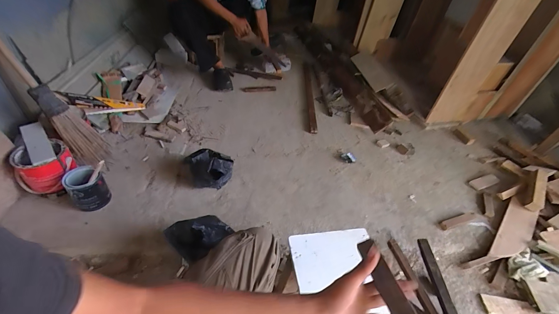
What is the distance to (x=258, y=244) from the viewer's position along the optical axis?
578 millimetres

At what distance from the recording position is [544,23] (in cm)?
130.3

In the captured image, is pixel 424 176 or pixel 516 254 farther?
pixel 424 176

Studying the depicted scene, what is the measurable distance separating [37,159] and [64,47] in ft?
1.97

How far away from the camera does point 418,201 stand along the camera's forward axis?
111.7cm

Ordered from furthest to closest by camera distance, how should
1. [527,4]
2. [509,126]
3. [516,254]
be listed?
[509,126]
[527,4]
[516,254]

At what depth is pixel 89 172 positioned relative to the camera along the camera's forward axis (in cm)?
92.0

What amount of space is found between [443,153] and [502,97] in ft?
2.09

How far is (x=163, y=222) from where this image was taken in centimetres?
91.4

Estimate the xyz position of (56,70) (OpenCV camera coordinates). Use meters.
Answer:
(-0.960, -0.372, 1.110)

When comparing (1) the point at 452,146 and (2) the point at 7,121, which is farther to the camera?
(1) the point at 452,146

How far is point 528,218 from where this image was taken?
1056 mm

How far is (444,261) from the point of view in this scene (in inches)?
37.42

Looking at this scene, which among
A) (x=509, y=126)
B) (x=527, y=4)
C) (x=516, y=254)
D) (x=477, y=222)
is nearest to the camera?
(x=516, y=254)

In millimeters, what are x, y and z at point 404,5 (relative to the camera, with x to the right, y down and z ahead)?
(994, -1205, 2053)

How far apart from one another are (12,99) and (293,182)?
113.5cm

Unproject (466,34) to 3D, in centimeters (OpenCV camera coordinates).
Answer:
(132.9, -87.4, 183.9)

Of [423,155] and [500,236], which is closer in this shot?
[500,236]

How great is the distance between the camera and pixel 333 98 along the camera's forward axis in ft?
5.68

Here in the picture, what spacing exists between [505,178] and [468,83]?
55.6 centimetres

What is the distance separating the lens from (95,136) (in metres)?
1.00

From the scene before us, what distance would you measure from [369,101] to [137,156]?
1310mm

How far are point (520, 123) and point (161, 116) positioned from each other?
2.20m
